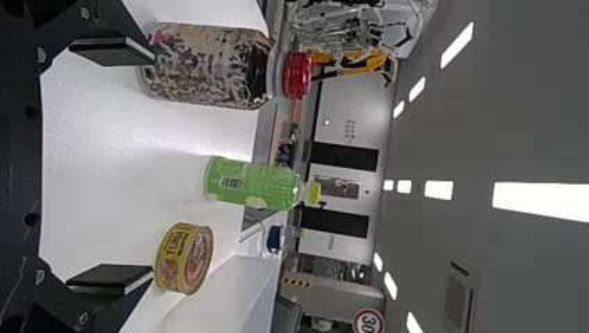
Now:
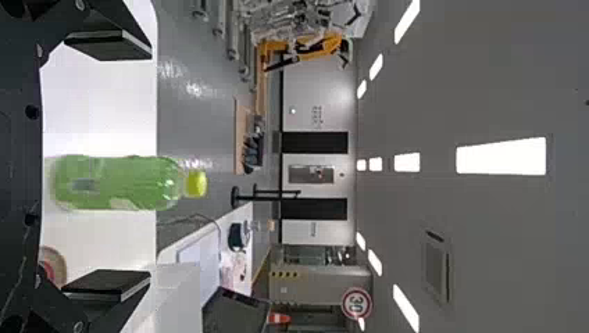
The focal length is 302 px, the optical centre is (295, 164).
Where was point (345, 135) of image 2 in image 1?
[375, 153]
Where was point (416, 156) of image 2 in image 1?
[449, 184]
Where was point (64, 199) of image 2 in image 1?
[213, 191]
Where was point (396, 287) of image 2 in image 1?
[411, 315]
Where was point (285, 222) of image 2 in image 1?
[304, 231]
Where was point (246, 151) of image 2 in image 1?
[279, 157]
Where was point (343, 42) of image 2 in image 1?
[388, 61]
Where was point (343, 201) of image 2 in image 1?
[365, 219]
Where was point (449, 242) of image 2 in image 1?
[476, 278]
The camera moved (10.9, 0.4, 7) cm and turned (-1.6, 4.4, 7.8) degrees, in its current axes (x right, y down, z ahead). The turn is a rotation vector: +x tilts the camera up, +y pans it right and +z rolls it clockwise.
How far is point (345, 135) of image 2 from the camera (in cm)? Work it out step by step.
In image 1: (375, 153)
Lens distortion: small
Without the rotation = (375, 153) rotated by (1.6, -4.4, -7.8) degrees = (348, 136)
Disparity in x = 348 - 345 = 3 px, too small to triangulate
Depth by eye ≈ 791.3 cm
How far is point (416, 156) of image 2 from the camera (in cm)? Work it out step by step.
In image 1: (449, 184)
Lens distortion: small
Without the rotation = (449, 184) rotated by (1.6, -4.4, -7.8) degrees = (421, 156)
Disparity in x = 421 - 416 = 5 px, too small to triangulate
Depth by eye ≈ 418.1 cm
